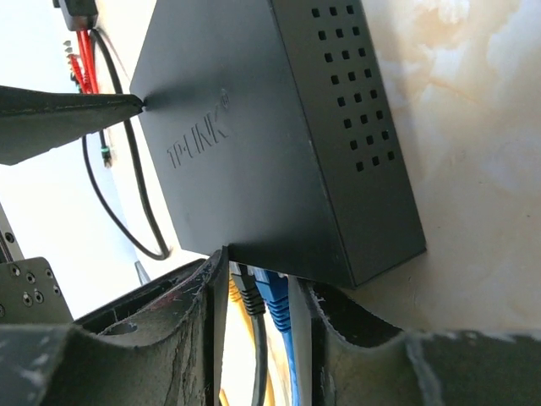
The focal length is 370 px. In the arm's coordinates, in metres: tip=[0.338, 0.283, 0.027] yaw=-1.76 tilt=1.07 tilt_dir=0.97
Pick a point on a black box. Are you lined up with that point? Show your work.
Black box: at (267, 124)
Spot straight below the gripper: (288, 245)
Offset right in the picture ≈ 0.029 m, after correcting for the viewing angle (in raw pixels, the point is left of the landing spot)
Offset up in the picture ≈ 0.064 m
Picture right, in the arm's axes = (cos(yaw), sin(yaw)) = (cos(-1.76), sin(-1.76)) = (-0.188, -0.982)
Picture up, in the arm's axes = (-sin(yaw), cos(yaw)) = (0.982, -0.188)
Move = offset right × picture right + offset up × picture up = 0.029 × (-0.188, -0.982) + 0.064 × (0.982, -0.188) = (0.057, -0.041) m
Target = tip + move = (0.338, 0.283) + (0.057, -0.041) = (0.395, 0.242) m
Length of the move = √(0.057² + (-0.041)²) = 0.070 m
Lined up (within 0.02 m)? 0.070 ≥ 0.02, so no
